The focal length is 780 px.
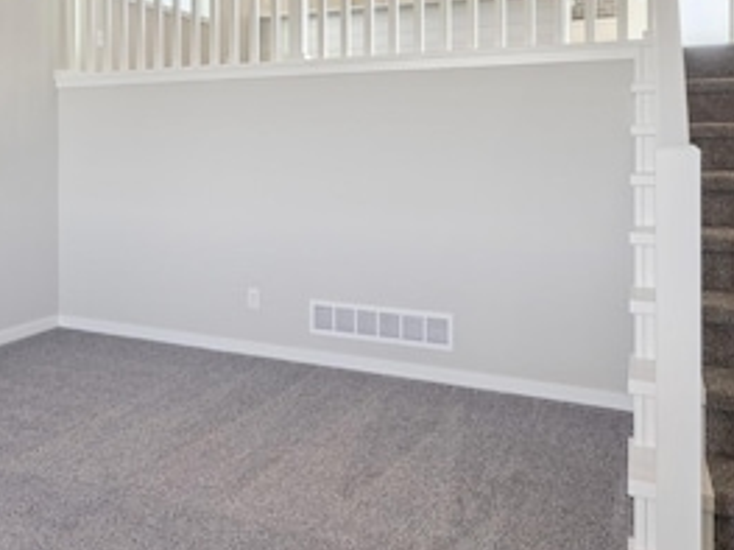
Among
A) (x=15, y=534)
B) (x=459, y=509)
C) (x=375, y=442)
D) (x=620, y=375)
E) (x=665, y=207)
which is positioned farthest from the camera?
(x=620, y=375)

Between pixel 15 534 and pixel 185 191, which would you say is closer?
pixel 15 534

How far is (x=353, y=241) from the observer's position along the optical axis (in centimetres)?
418

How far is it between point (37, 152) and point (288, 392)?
2.14 meters

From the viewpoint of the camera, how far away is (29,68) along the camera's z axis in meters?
4.29

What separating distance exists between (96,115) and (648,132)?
311 centimetres

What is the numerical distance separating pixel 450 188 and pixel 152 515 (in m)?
2.17

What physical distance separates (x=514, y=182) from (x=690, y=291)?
216cm

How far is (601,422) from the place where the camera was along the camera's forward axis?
3705mm

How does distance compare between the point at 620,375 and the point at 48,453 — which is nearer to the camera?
the point at 48,453

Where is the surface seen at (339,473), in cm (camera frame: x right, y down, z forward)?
(-13, 70, 300)

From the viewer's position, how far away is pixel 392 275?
13.6ft

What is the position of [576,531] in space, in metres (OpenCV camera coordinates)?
(0.59, 0.75, 2.69)

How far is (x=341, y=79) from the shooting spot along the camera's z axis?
13.3ft

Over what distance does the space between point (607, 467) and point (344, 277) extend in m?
1.55

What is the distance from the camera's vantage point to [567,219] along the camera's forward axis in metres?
3.87

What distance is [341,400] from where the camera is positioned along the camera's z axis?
3789mm

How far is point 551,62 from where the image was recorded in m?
3.78

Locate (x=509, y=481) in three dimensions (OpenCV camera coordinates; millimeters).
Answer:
(455, 695, 3036)

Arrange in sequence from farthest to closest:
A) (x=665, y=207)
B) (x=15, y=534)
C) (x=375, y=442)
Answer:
(x=375, y=442), (x=15, y=534), (x=665, y=207)

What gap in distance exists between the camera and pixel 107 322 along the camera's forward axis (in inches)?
184

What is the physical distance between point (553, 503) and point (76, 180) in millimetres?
3232
